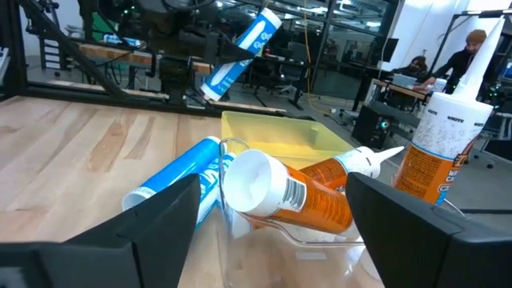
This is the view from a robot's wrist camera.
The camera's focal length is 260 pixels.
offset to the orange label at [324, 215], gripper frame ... Right 5.0 cm; down 8.5 cm; forward 9.4 cm.
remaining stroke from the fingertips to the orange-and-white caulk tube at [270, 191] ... 6.5 cm.
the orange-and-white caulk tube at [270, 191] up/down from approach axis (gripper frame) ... Down 4.3 cm.
